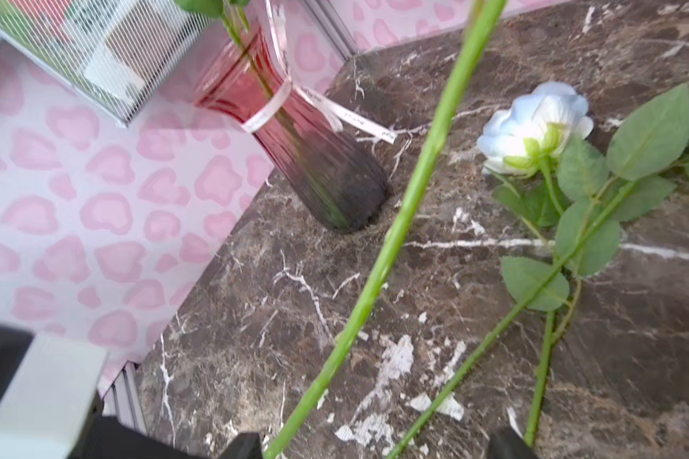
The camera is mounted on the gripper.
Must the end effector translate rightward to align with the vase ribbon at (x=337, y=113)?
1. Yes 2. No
2
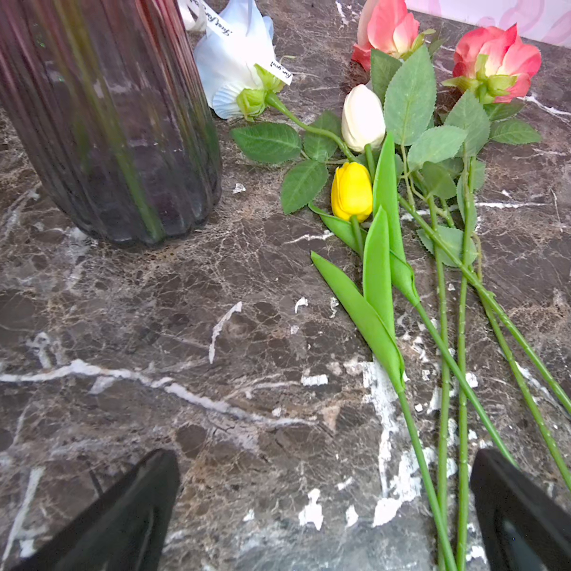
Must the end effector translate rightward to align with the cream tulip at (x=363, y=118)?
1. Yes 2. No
1
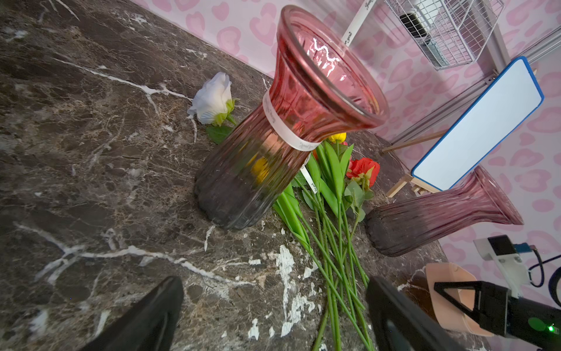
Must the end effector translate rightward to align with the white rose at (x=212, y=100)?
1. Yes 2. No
2
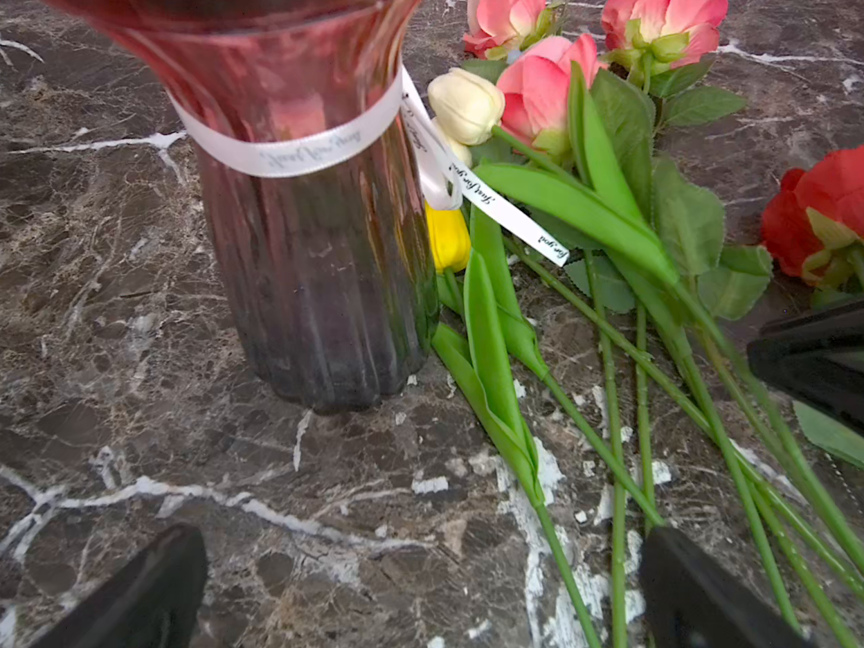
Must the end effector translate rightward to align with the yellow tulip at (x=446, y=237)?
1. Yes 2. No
1
